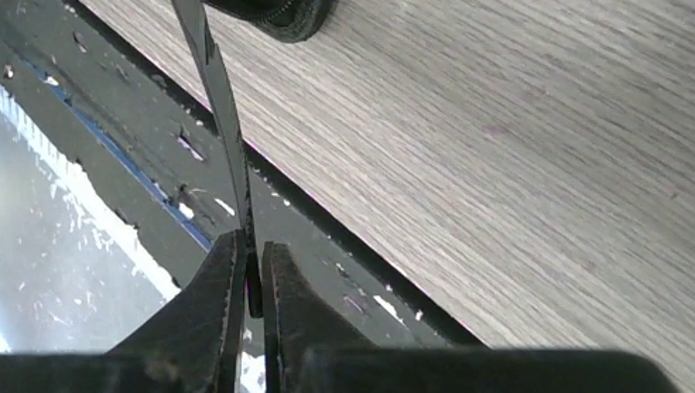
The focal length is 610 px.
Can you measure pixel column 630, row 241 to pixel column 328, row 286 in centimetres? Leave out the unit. 12.1
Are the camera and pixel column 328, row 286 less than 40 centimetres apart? yes
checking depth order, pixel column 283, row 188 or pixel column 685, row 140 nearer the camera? pixel column 685, row 140
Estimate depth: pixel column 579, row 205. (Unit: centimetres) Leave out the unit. 17.6
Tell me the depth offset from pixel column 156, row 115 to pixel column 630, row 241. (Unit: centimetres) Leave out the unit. -12.2
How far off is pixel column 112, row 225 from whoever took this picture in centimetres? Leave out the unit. 36.0
